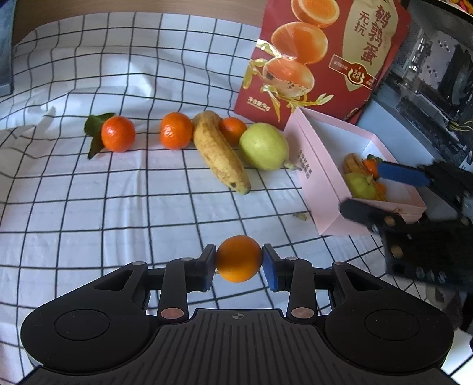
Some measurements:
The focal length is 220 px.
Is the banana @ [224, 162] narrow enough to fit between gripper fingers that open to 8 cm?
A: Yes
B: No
A: Yes
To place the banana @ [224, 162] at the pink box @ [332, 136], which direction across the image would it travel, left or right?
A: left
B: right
B: right
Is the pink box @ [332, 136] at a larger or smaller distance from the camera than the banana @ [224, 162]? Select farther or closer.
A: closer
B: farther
B: farther
